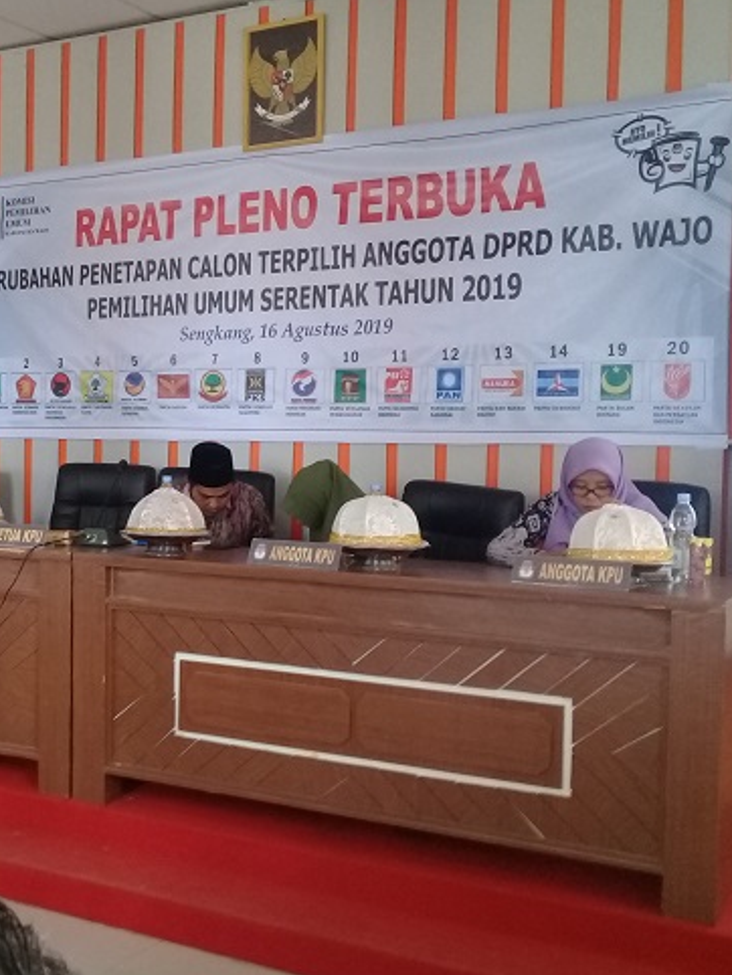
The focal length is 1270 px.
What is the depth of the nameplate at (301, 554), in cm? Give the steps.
Opposite edges: (249, 550), (342, 557)
True size: about 27.2 cm
Size in the image = sqrt((342 - 249)^2 + (557 - 550)^2) = 93 px
Depth = focal length * true size / size in the image = 1270 * 27.2 / 93 = 371.4 cm
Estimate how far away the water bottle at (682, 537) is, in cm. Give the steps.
Opposite edges: (682, 492), (682, 582)
True size: about 24.0 cm
Size in the image = 582 - 492 = 90 px
Depth = focal length * true size / size in the image = 1270 * 24.0 / 90 = 338.7 cm
